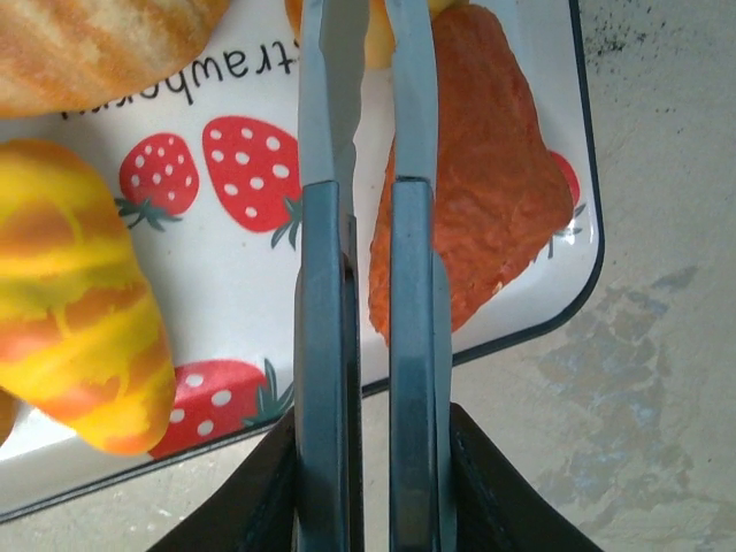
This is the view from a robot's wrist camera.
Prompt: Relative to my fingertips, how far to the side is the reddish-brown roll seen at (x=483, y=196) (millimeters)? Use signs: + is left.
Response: -42

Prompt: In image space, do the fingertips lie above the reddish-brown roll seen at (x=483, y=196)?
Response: no

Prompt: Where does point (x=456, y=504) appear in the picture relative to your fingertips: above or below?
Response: below

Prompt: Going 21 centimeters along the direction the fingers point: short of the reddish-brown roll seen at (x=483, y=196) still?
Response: no

